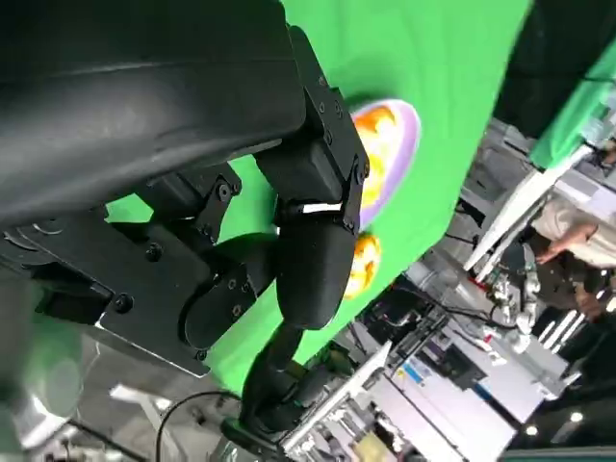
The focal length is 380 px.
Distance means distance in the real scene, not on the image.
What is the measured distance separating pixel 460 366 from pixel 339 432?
1.54m

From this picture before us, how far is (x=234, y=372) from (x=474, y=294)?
2598mm

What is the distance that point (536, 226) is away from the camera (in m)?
2.52

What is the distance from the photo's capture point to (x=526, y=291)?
2.32 metres

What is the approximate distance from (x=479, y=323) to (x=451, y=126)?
245.0cm

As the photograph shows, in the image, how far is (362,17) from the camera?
0.29m

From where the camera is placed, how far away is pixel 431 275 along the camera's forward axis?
9.334 feet

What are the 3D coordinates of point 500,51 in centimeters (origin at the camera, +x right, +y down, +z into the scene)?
(25.0, -24.4, 50.3)

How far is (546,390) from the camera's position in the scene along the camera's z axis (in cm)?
295.3

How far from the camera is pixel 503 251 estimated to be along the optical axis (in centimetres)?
264.7

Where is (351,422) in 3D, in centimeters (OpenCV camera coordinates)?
(23.0, 113.7, 225.2)

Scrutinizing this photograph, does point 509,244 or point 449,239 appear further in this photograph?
point 449,239

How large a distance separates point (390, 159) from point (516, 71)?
658mm

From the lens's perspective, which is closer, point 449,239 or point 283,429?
point 283,429

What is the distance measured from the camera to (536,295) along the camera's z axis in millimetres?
2313

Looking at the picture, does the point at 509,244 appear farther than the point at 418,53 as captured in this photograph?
Yes

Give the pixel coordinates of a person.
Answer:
[577,232]

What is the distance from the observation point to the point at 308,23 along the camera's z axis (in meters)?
0.25
